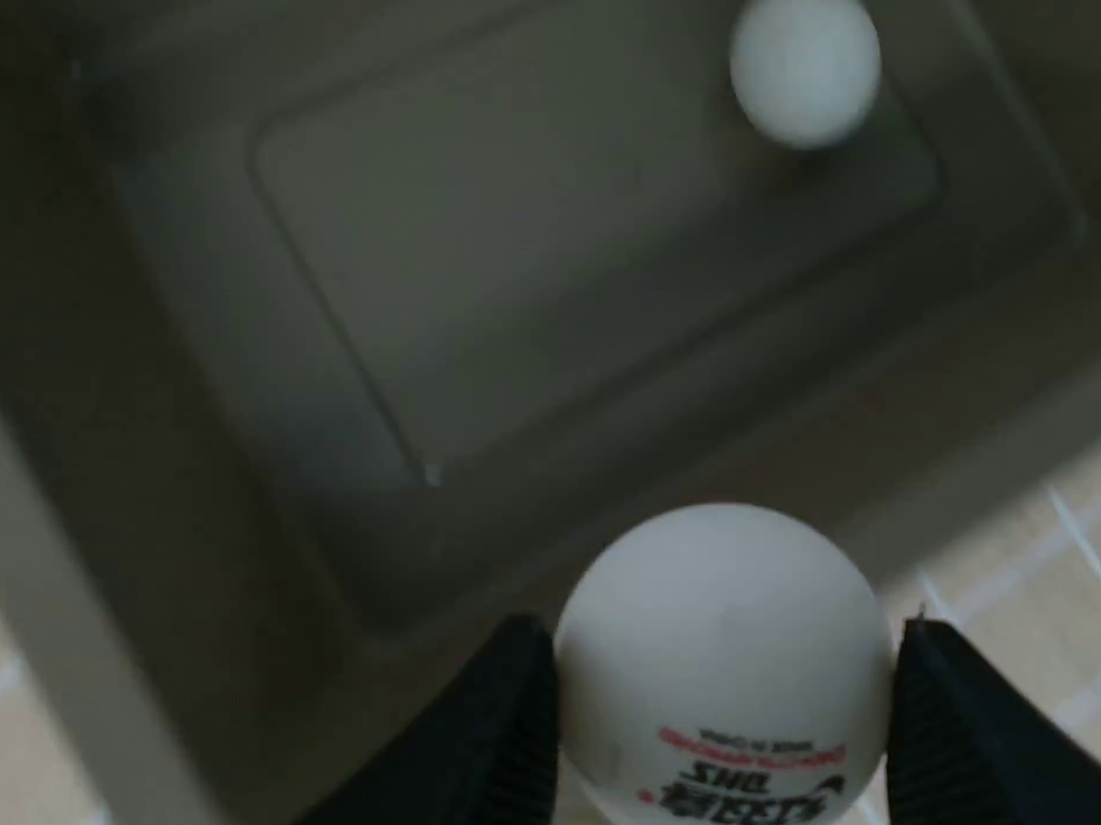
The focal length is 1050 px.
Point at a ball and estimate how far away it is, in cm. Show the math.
Pixel: (722, 641)
Edge pixels: (560, 675), (892, 670)
Size in pixels = sqrt((892 - 560)**2 + (675 - 670)**2) = 332 px
Actual size ~ 3.5 cm
Depth = focal length * actual size / size in pixels = 1050 * 3.5 / 332 = 11.1 cm
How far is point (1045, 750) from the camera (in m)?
0.087
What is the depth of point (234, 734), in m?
0.185
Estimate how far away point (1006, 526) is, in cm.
30.2
